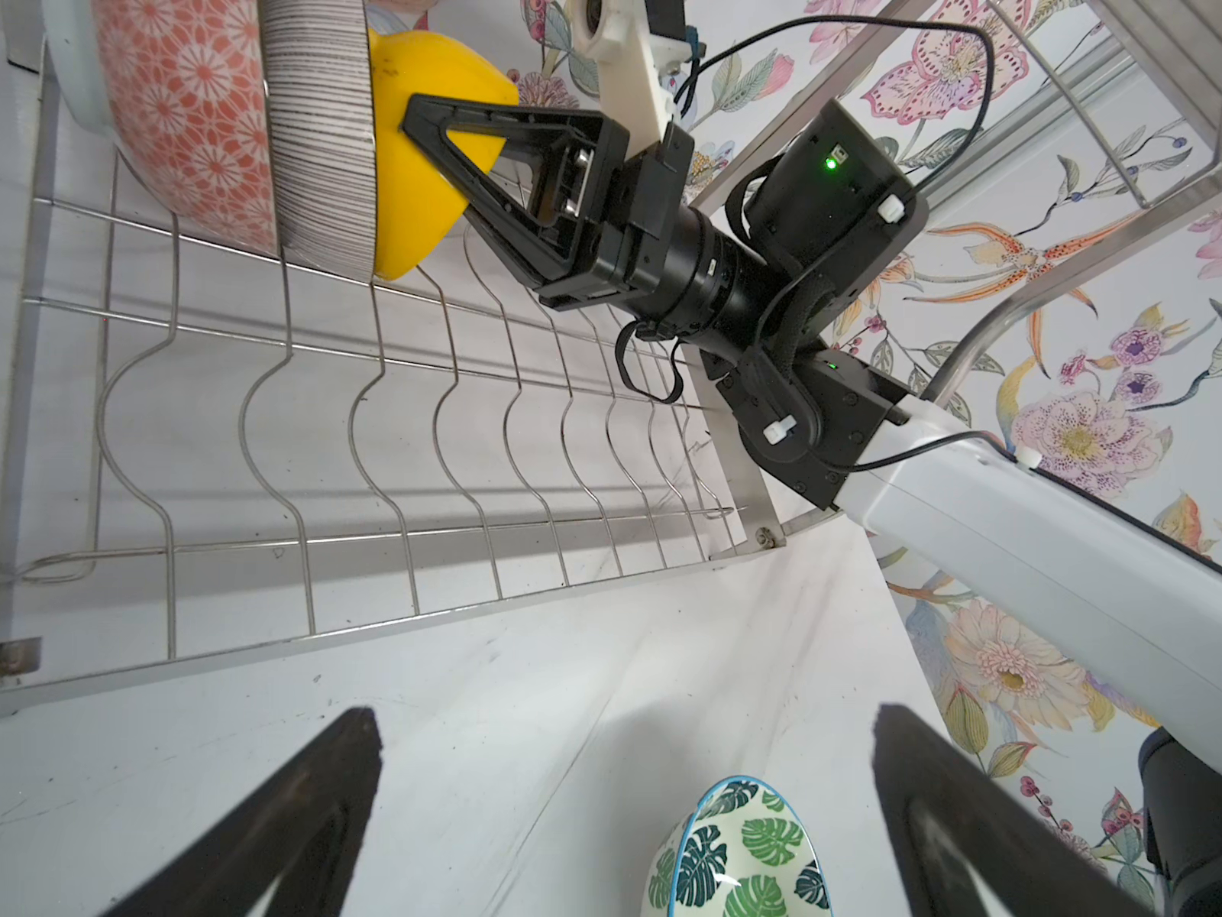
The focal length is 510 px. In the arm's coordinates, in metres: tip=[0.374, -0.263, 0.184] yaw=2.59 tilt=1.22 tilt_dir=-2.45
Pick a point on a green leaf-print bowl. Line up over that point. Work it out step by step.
Green leaf-print bowl: at (735, 864)
Spot straight below the gripper: (343, 797)
Offset right in the image ≈ 0.210 m
Offset up in the image ≈ -0.023 m
Image right, in the arm's axes = (cos(yaw), sin(yaw)) = (cos(2.59), sin(2.59)) = (-0.852, 0.524)
Image up, in the arm's axes = (-sin(yaw), cos(yaw)) = (-0.524, -0.852)
Move = offset right × image right + offset up × image up = 0.210 × (-0.852, 0.524) + (-0.023) × (-0.524, -0.852) = (-0.167, 0.130) m
Target = tip + move = (0.374, -0.263) + (-0.167, 0.130) = (0.207, -0.133) m
Distance to move = √((-0.167)² + 0.130²) = 0.212 m
Lined up already (within 0.02 m)? 0.212 ≥ 0.02, so no
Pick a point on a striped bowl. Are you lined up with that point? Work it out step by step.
Striped bowl: at (317, 55)
Spot straight below the gripper: (343, 797)
Offset right in the image ≈ -0.107 m
Offset up in the image ≈ 0.197 m
Image right, in the arm's axes = (cos(yaw), sin(yaw)) = (cos(2.59), sin(2.59)) = (-0.852, 0.524)
Image up, in the arm's axes = (-sin(yaw), cos(yaw)) = (-0.524, -0.852)
Move = offset right × image right + offset up × image up = -0.107 × (-0.852, 0.524) + 0.197 × (-0.524, -0.852) = (-0.012, -0.224) m
Target = tip + move = (0.374, -0.263) + (-0.012, -0.224) = (0.362, -0.487) m
Distance to move = √((-0.012)² + (-0.224)²) = 0.224 m
Lined up (within 0.02 m)? 0.224 ≥ 0.02, so no
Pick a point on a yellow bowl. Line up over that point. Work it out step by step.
Yellow bowl: at (418, 62)
Spot straight below the gripper: (343, 797)
Offset right in the image ≈ -0.080 m, after correcting for the viewing angle (in raw pixels, the point is right of the landing spot)
Offset up in the image ≈ 0.223 m
Image right, in the arm's axes = (cos(yaw), sin(yaw)) = (cos(2.59), sin(2.59)) = (-0.852, 0.524)
Image up, in the arm's axes = (-sin(yaw), cos(yaw)) = (-0.524, -0.852)
Move = offset right × image right + offset up × image up = -0.080 × (-0.852, 0.524) + 0.223 × (-0.524, -0.852) = (-0.049, -0.232) m
Target = tip + move = (0.374, -0.263) + (-0.049, -0.232) = (0.325, -0.495) m
Distance to move = √((-0.049)² + (-0.232)²) = 0.237 m
Lined up already (within 0.02 m)? 0.237 ≥ 0.02, so no
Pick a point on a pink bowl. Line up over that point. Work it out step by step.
Pink bowl: at (179, 49)
Spot straight below the gripper: (343, 797)
Offset right in the image ≈ -0.134 m
Offset up in the image ≈ 0.169 m
Image right, in the arm's axes = (cos(yaw), sin(yaw)) = (cos(2.59), sin(2.59)) = (-0.852, 0.524)
Image up, in the arm's axes = (-sin(yaw), cos(yaw)) = (-0.524, -0.852)
Move = offset right × image right + offset up × image up = -0.134 × (-0.852, 0.524) + 0.169 × (-0.524, -0.852) = (0.026, -0.214) m
Target = tip + move = (0.374, -0.263) + (0.026, -0.214) = (0.400, -0.477) m
Distance to move = √(0.026² + (-0.214)²) = 0.216 m
Lined up already (within 0.02 m)? 0.216 ≥ 0.02, so no
